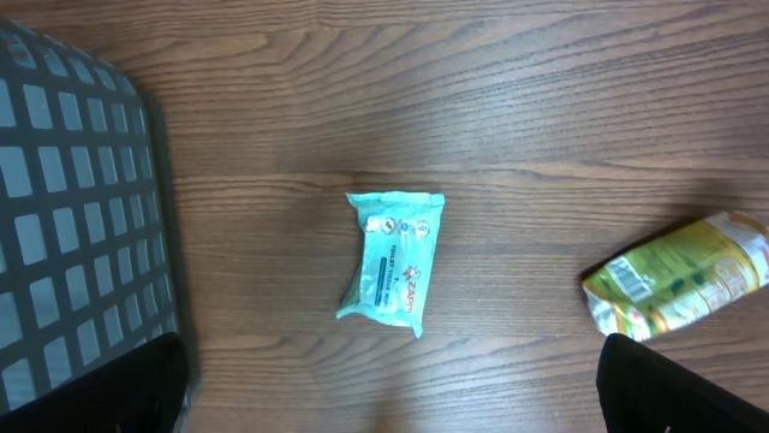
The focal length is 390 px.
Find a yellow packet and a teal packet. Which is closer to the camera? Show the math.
Yellow packet: pixel (695, 270), depth ≈ 30.8 cm
Teal packet: pixel (399, 215), depth ≈ 34.3 cm
Compare the depths: 30.8 < 34.3
Answer: yellow packet
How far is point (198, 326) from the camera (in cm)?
39.4
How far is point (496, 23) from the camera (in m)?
0.321
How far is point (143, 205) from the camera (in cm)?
30.9
